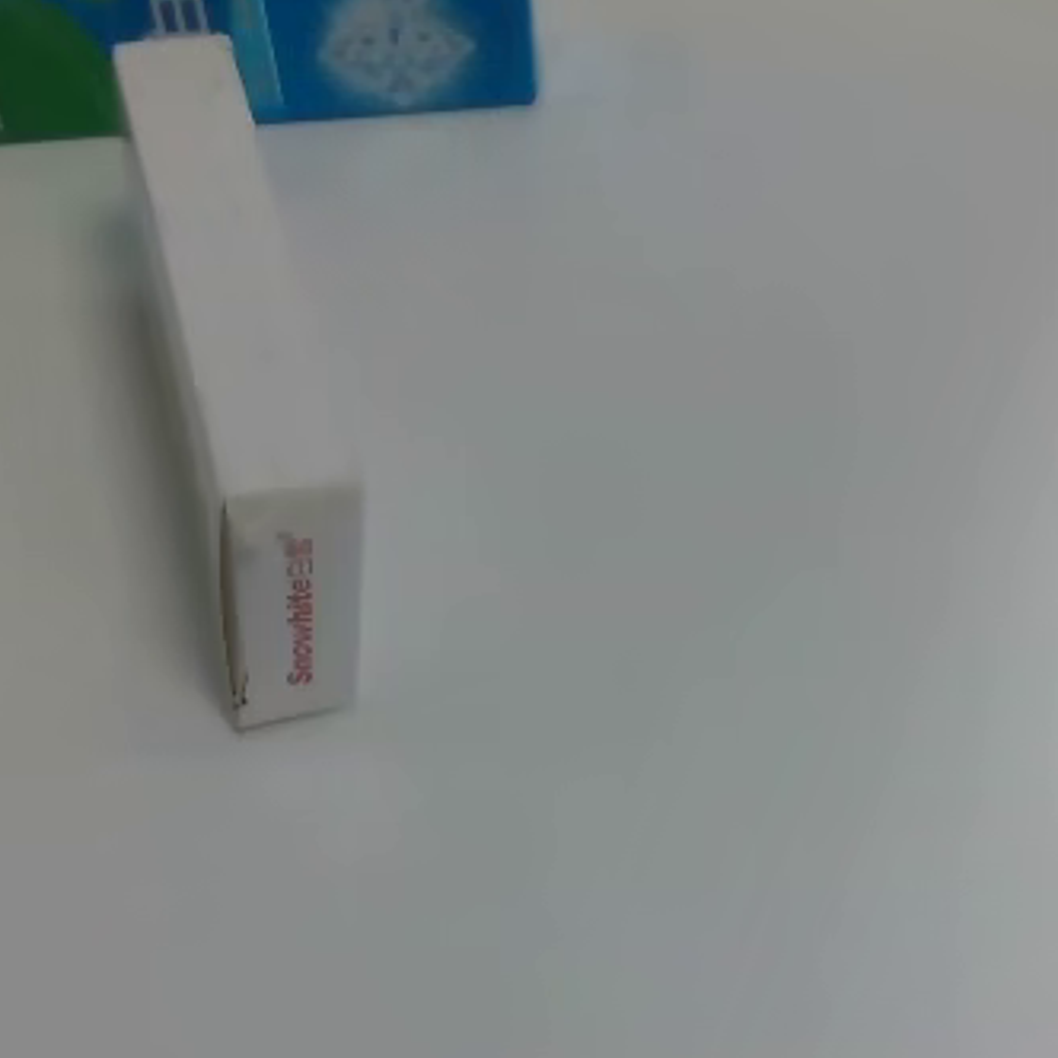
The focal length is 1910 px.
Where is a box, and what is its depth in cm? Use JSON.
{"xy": [275, 466], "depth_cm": 38.7}
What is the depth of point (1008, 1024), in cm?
40.3
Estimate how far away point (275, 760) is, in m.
0.436
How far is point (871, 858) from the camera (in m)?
0.425
